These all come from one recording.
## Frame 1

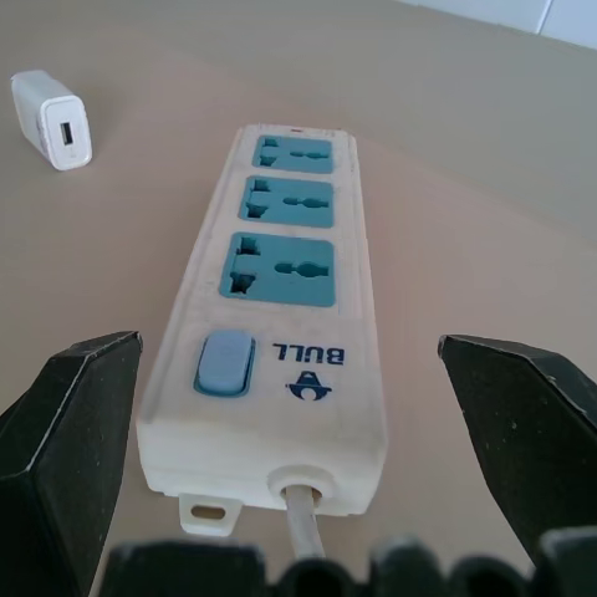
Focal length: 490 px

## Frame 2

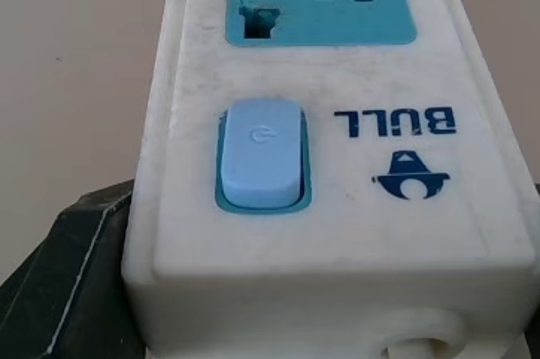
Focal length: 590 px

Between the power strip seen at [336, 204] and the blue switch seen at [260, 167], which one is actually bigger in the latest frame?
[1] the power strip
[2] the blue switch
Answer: [1]
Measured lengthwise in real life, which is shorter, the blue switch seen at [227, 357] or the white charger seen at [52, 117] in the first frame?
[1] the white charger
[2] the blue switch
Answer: [2]
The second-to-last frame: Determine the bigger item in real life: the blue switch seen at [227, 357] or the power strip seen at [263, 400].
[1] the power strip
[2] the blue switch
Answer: [1]
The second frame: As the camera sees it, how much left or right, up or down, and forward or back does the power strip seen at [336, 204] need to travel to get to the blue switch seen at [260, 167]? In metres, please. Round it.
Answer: 0.01 metres left, 0.00 metres up and 0.00 metres back
